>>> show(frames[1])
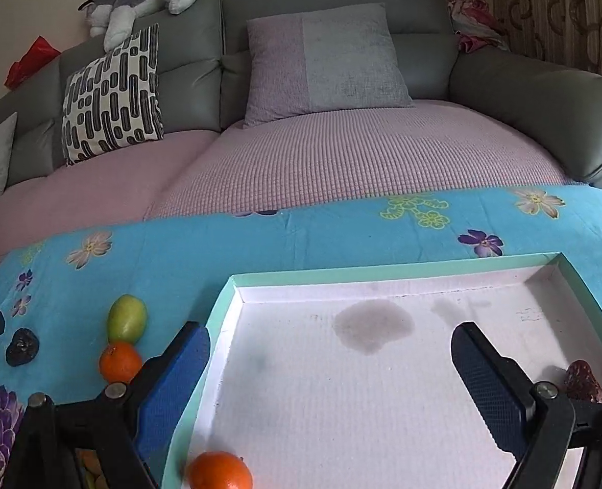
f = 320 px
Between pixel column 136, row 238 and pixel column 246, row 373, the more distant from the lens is pixel column 136, row 238.
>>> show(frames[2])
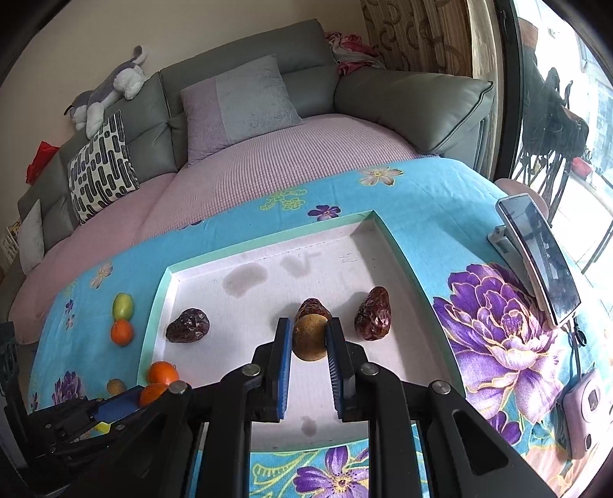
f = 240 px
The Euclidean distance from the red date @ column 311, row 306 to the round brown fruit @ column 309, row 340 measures eighty millimetres.
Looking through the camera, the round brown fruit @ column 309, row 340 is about one hundred twenty-two millimetres away.
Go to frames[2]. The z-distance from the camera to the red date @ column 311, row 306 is two hundred one millimetres.
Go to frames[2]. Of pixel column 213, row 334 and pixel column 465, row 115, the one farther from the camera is pixel column 465, row 115.
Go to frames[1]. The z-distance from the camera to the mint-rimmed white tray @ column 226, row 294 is two hundred forty millimetres.
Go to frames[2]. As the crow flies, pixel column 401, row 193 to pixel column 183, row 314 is three hundred thirty-nine millimetres.
